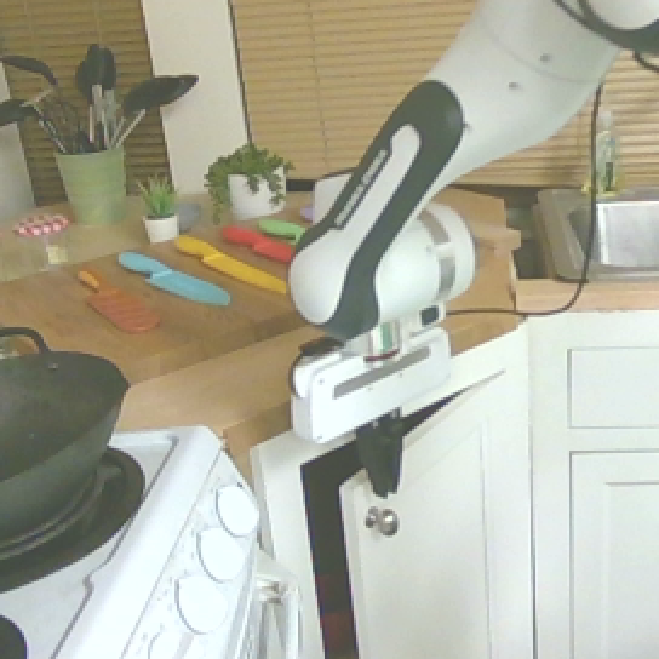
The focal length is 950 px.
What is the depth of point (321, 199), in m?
0.92
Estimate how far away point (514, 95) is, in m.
0.69
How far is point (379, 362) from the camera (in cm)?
98.9
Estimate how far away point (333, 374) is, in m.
0.94
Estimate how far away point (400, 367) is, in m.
1.01
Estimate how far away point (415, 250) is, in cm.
83.7
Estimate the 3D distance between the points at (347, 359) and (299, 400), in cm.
6.3
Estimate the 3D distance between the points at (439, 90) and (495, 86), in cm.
4.3
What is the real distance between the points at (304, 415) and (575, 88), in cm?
42.9
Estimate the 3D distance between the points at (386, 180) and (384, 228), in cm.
3.9
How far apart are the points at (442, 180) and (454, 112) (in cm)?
5.5
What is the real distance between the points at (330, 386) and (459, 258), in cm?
19.1
